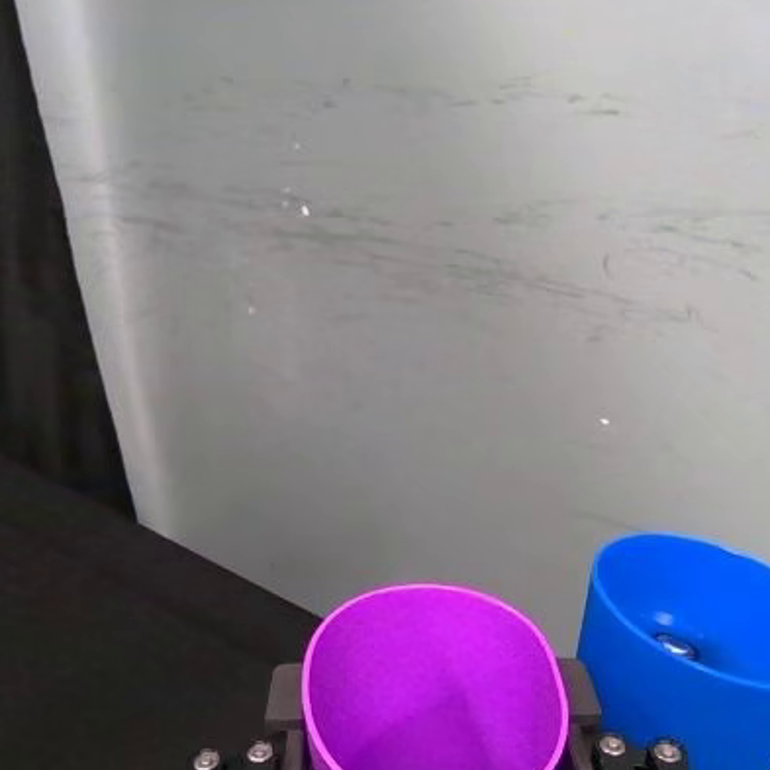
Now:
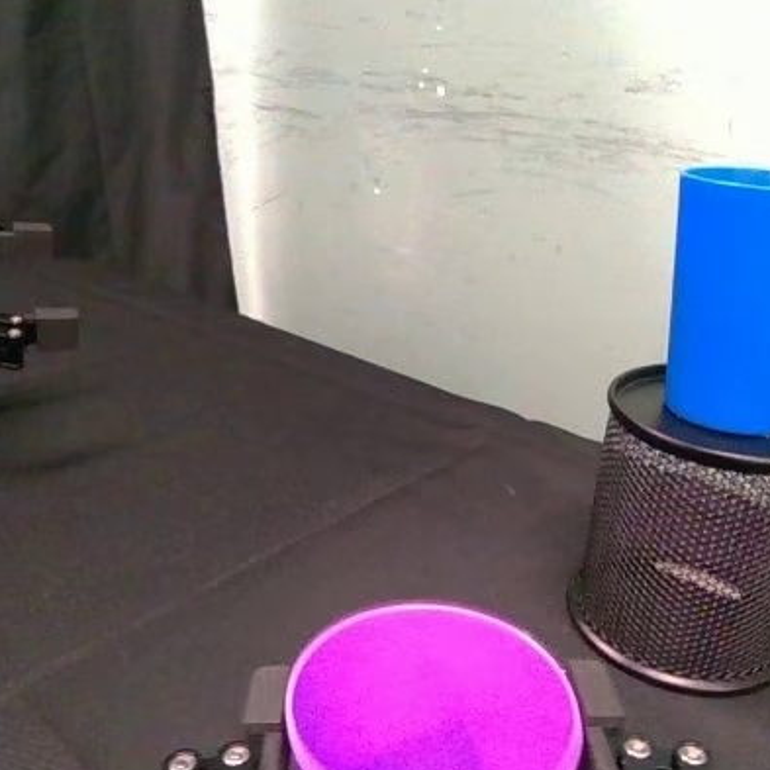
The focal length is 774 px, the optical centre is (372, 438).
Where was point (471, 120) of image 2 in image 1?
[339, 243]
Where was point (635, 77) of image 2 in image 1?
[503, 208]
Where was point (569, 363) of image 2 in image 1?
[465, 495]
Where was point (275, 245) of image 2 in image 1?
[154, 360]
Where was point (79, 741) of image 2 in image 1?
out of view
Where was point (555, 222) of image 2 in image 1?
[436, 352]
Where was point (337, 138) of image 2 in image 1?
[205, 253]
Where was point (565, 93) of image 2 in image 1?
[433, 220]
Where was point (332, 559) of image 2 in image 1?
out of view
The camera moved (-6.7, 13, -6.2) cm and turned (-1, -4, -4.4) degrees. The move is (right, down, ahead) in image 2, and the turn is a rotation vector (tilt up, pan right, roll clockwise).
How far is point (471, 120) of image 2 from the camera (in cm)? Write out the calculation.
In image 1: (339, 243)
Lens distortion: small
With the camera's turn undone = (339, 243) rotated by (1, 4, 4.4) degrees = (409, 229)
Disparity in y = 229 - 120 = 109 px
Pixels from centre = 229 - 438 = -209 px
Depth = (focal length * move down - pixels from centre * move ahead) / disparity = (774 * 13 - (-209) * (-6.2)) / 109 = (10062 - 1295.8) / 109 = 8766.2 / 109 = 80.4 cm
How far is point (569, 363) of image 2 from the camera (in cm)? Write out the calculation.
In image 1: (465, 495)
Lens distortion: small
With the camera's turn undone = (465, 495) rotated by (1, 4, 4.4) degrees = (516, 491)
Disparity in y = 491 - 363 = 128 px
Pixels from centre = 491 - 438 = 53 px
Depth = (focal length * move down - pixels from centre * move ahead) / disparity = (774 * 13 - 53 * (-6.2)) / 128 = (10062 - (-328.6)) / 128 = 10390.6 / 128 = 81.2 cm
